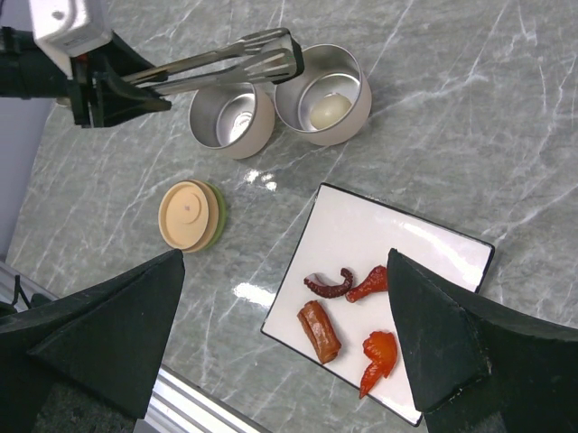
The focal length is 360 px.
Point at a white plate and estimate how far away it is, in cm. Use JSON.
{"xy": [352, 232], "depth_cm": 44.5}
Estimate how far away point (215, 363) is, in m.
0.52
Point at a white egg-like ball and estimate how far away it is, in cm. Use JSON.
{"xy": [328, 112], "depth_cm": 45.0}
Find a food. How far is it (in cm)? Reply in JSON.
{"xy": [313, 319], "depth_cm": 44.0}
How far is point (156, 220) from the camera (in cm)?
61.1
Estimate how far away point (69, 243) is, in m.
0.71
